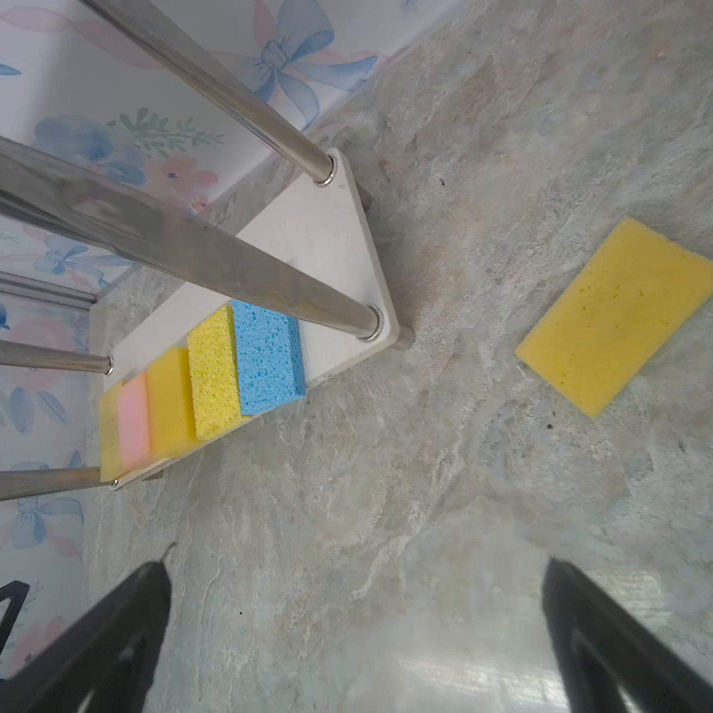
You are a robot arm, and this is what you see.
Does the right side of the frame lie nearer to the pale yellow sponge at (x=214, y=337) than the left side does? No
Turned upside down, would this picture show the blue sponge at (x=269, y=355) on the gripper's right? Yes
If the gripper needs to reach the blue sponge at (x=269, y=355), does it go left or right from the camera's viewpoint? Left
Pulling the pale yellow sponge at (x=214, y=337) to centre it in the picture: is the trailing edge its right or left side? Left
